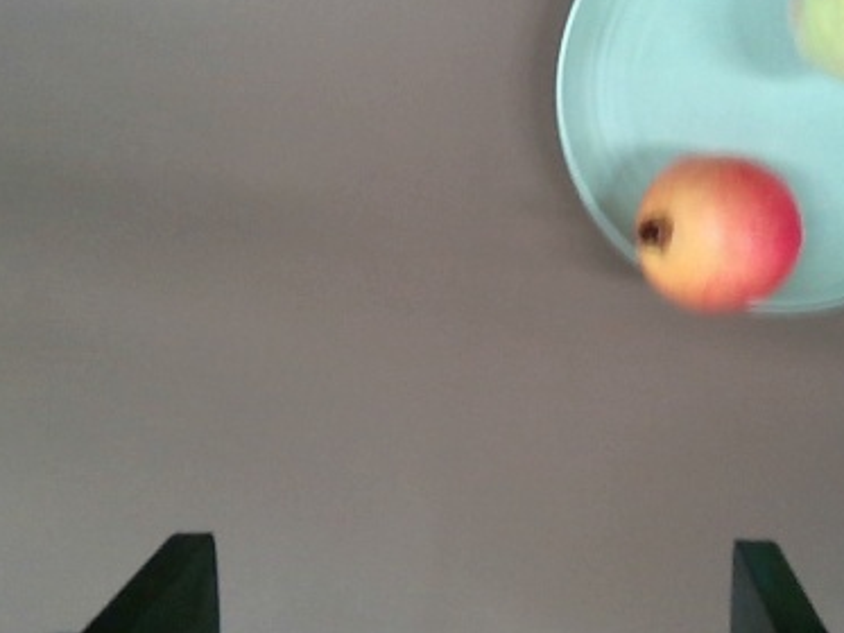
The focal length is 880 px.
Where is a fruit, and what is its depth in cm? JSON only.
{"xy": [718, 220], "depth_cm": 40.9}
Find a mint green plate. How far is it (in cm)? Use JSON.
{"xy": [677, 55], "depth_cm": 44.0}
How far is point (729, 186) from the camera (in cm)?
41.5
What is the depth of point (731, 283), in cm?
41.8
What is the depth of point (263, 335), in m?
0.523
